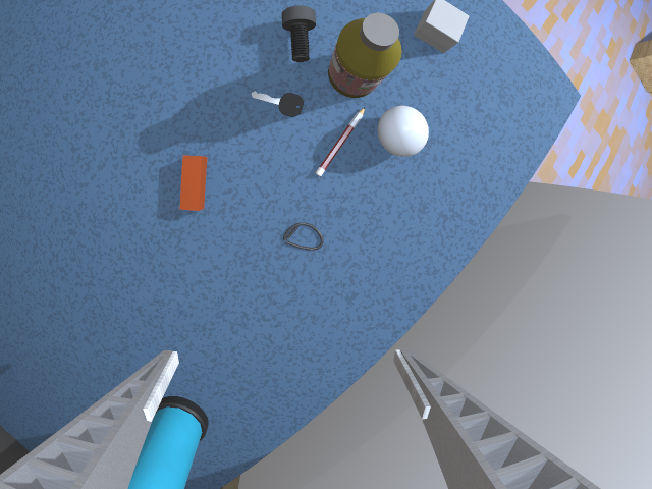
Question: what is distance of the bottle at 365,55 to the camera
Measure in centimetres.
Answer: Approximately 24.8 centimetres

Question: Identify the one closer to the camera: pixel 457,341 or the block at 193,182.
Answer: The block at 193,182

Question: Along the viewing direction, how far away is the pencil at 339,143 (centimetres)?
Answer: Approximately 36.4 centimetres

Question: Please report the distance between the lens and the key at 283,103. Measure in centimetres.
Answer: Approximately 35.2 centimetres

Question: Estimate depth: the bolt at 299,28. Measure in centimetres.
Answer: Approximately 31.1 centimetres

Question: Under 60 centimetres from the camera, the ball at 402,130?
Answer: Yes

